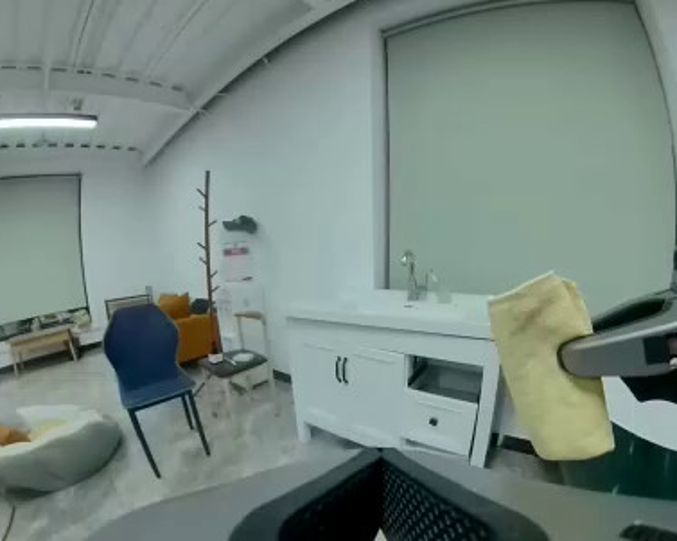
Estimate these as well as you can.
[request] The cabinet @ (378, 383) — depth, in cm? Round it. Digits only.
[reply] 105
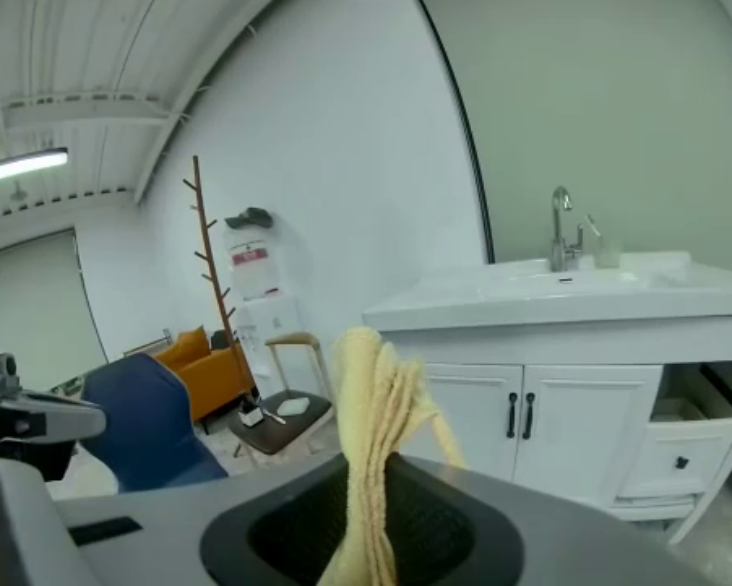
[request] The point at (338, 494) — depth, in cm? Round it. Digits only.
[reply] 8
